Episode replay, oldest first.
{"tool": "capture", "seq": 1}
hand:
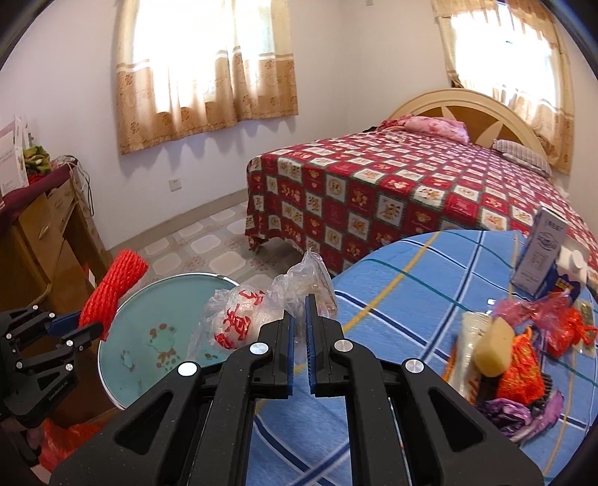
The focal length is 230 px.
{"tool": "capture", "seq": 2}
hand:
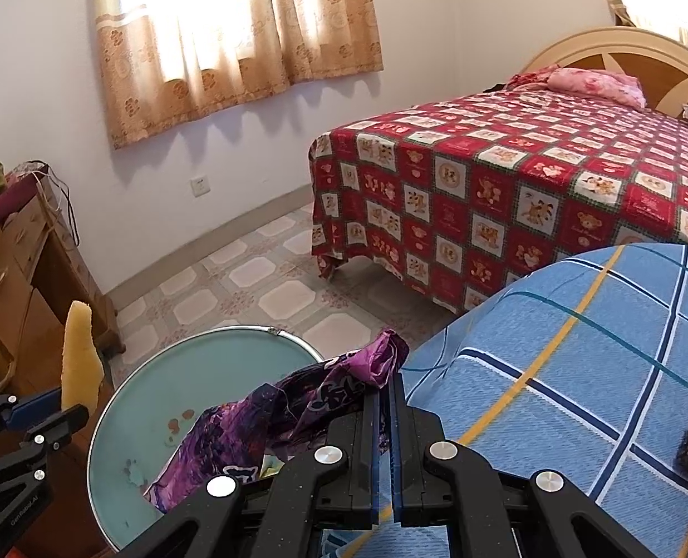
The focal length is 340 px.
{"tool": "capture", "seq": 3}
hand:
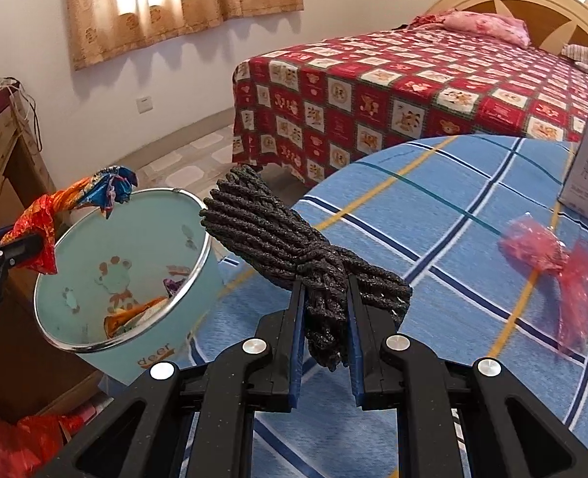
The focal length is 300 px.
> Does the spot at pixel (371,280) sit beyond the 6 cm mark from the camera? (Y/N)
Y.
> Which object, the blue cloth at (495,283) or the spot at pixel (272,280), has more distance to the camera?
The blue cloth at (495,283).
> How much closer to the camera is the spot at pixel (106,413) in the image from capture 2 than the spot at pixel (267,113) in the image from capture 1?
148.1 cm.
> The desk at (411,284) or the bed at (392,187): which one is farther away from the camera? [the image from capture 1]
The bed.
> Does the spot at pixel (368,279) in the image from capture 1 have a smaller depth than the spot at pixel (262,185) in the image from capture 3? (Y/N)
N.
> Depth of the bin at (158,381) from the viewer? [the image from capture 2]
28.1 cm.
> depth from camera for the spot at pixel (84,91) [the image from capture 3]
114.9 cm.
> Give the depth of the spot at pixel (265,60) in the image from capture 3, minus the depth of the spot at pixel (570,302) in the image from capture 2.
61.6 cm.
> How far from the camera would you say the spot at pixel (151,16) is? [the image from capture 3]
111.4 cm.
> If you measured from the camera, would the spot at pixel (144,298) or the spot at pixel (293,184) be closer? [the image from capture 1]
The spot at pixel (144,298).
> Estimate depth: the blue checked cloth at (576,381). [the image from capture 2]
17.2 cm.
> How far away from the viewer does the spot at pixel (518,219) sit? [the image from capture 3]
19.9 cm.
